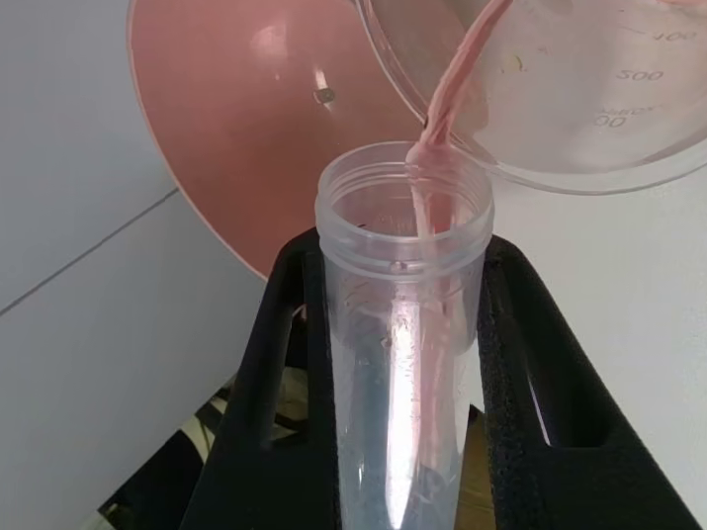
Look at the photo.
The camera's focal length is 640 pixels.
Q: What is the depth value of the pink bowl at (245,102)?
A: 28.4 centimetres.
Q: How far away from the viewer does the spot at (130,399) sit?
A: 56.9 centimetres.
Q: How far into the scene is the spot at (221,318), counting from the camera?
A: 65.0 centimetres.
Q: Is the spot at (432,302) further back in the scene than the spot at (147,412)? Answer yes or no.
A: No.
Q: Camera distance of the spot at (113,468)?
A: 61.7 centimetres.
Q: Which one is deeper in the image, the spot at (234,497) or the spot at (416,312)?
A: The spot at (416,312).
